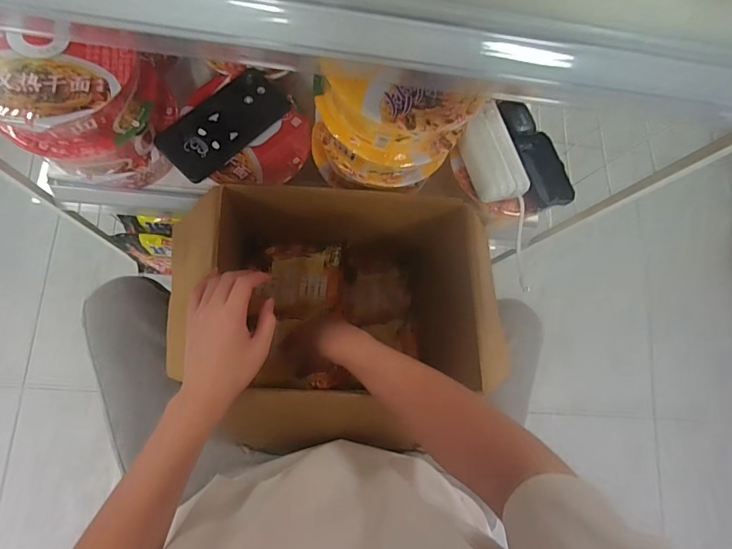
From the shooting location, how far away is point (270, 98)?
1.778 feet

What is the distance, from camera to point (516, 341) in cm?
59.7

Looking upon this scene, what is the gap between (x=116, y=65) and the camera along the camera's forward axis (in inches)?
15.10

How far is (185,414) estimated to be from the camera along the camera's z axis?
36.4 centimetres

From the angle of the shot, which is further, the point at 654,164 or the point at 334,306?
the point at 334,306

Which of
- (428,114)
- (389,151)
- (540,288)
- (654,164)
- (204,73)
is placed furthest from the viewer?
(540,288)

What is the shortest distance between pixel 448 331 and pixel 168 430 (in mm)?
359

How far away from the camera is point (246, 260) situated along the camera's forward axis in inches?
24.80

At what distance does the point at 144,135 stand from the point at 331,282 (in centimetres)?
30.9

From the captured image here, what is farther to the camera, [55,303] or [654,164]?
[55,303]

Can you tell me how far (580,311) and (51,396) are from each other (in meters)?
1.51

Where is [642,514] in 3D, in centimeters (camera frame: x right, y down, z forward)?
(76.2, 66.2, 116.9)

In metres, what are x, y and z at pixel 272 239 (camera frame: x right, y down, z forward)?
(-0.144, -0.054, 0.635)

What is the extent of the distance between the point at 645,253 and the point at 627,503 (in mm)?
736

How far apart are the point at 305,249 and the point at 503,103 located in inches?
13.80

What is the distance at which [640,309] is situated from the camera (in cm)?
123.4

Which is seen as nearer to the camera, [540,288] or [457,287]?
[457,287]

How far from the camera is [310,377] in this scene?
1.875 ft

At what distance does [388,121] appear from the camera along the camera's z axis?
351 millimetres

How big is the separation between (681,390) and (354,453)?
127.0 cm

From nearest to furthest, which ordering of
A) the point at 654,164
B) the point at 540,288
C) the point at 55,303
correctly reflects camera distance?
the point at 654,164 → the point at 55,303 → the point at 540,288

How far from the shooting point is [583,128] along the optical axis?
58.6 centimetres

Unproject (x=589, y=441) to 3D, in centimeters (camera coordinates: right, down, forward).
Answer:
(69.6, 52.3, 131.8)
